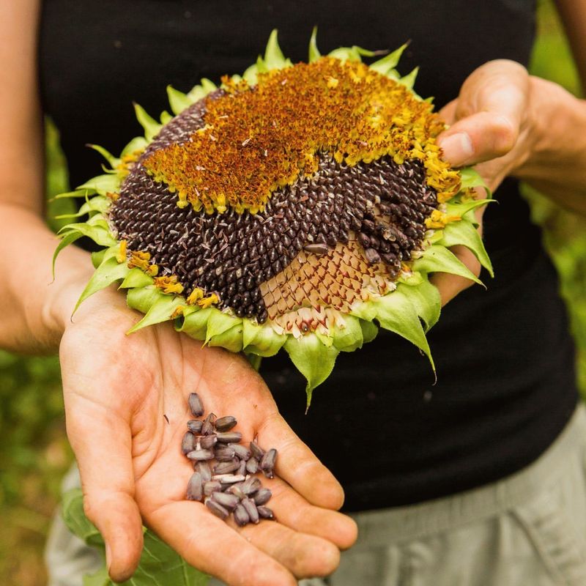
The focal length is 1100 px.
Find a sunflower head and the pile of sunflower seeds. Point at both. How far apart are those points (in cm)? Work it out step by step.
Sunflower head: pixel (284, 210), depth ≈ 40.1 cm
Pile of sunflower seeds: pixel (226, 467), depth ≈ 40.4 cm
Gap in the image plane ≈ 9.6 cm
Depth gap = 40.4 - 40.1 = 0.3 cm
Total distance = √(gap in the image plane² + depth gap²) = √(9.6² + 0.3²) = 9.6 cm
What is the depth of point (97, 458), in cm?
37.0
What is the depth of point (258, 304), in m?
0.401
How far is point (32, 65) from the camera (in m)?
0.508
